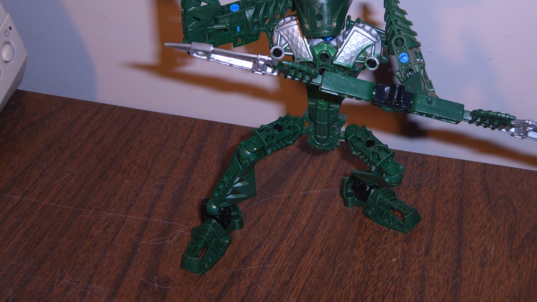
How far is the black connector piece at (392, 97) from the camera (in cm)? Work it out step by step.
Edges: (374, 92), (411, 101)
Actual span ≈ 1.7 cm
Span in the image = √((411 − 374)² + (101 − 92)²) = 38 px
Focal length ≈ 950 px
Depth = focal length × actual span ÷ span in the image = 950 × 1.7 ÷ 38 = 42.5 cm
